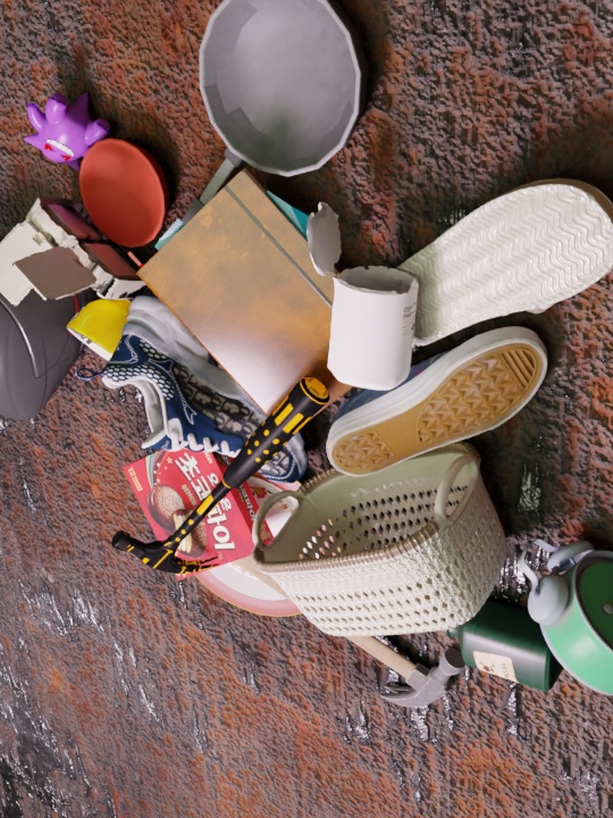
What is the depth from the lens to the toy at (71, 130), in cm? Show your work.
Edges: (27, 136), (107, 136)
Physical size across the view ≈ 9.0 cm
Size in pixels = 107 - 27 = 80 px
Focal length ≈ 1040 px
Distance from the camera = focal length · physical size / size in pixels = 1040 · 9.0 / 80 = 117.0 cm
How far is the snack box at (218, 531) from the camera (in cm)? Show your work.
Edges: (128, 484), (270, 484)
Physical size across the view ≈ 16.8 cm
Size in pixels = 270 - 128 = 142 px
Distance from the camera = focal length · physical size / size in pixels = 1040 · 16.8 / 142 = 123.0 cm
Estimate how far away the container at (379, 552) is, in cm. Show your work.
Edges: (253, 540), (505, 540)
Physical size across the view ≈ 25.7 cm
Size in pixels = 505 - 253 = 252 px
Distance from the camera = focal length · physical size / size in pixels = 1040 · 25.7 / 252 = 106.1 cm
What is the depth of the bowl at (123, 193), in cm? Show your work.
Edges: (122, 140), (122, 246)
Physical size across the view ≈ 11.9 cm
Size in pixels = 246 - 140 = 106 px
Distance from the camera = focal length · physical size / size in pixels = 1040 · 11.9 / 106 = 116.8 cm
